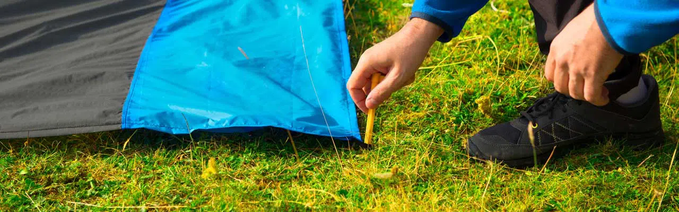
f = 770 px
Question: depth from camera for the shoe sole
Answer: 114.8 centimetres

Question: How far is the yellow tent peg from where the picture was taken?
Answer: 104.5 centimetres

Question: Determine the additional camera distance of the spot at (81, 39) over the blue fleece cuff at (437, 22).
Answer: 34.0 centimetres

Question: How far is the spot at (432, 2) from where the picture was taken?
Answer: 97.9 centimetres

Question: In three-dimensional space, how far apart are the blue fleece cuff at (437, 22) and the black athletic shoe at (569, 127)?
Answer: 28.3 centimetres

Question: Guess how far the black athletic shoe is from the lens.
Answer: 111.6 centimetres

